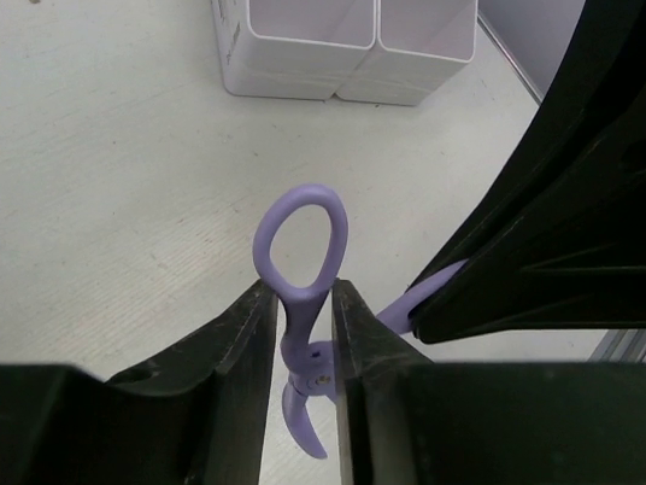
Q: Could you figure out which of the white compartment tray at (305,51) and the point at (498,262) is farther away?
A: white compartment tray at (305,51)
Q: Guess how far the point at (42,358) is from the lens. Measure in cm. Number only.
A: 26.2
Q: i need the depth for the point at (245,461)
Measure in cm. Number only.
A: 10.3
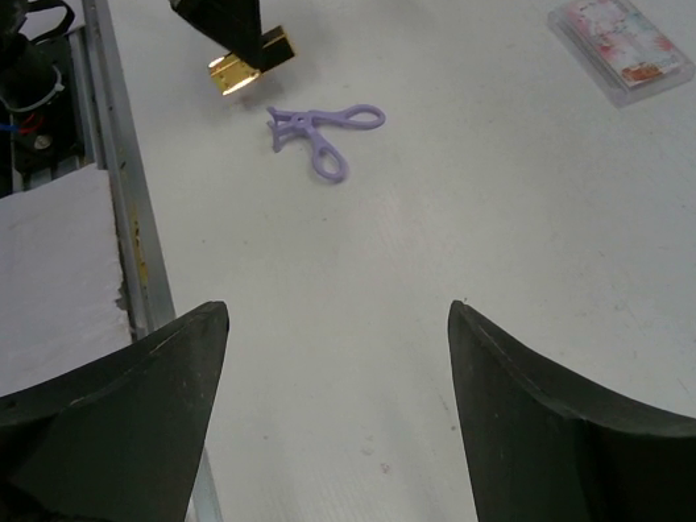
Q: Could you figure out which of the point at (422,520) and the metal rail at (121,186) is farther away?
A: metal rail at (121,186)
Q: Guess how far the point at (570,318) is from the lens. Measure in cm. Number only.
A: 33.2
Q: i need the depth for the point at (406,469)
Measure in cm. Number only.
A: 31.1
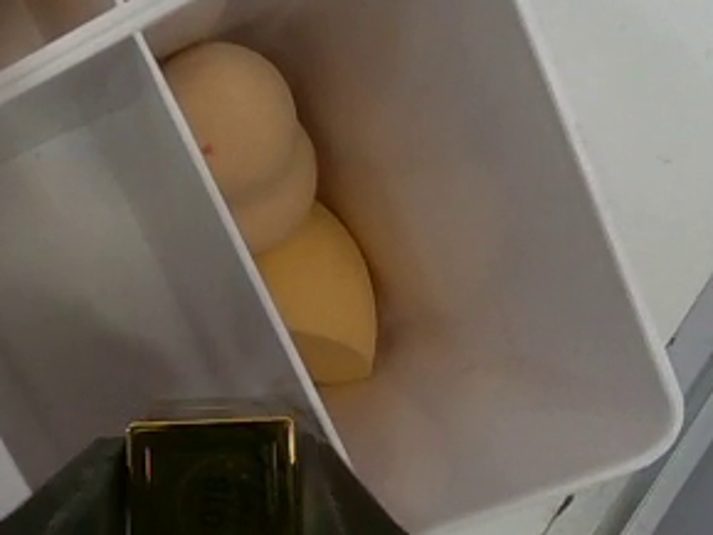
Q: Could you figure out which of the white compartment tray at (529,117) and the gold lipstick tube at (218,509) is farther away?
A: white compartment tray
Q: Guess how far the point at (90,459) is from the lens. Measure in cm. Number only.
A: 12.7
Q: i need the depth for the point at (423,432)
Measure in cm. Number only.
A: 19.7
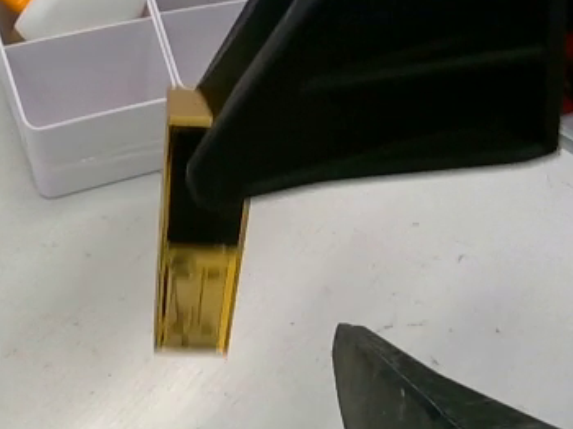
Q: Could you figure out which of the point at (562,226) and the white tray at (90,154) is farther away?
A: point at (562,226)
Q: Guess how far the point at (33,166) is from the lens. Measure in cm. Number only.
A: 38.9
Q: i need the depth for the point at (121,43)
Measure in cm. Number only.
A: 39.5
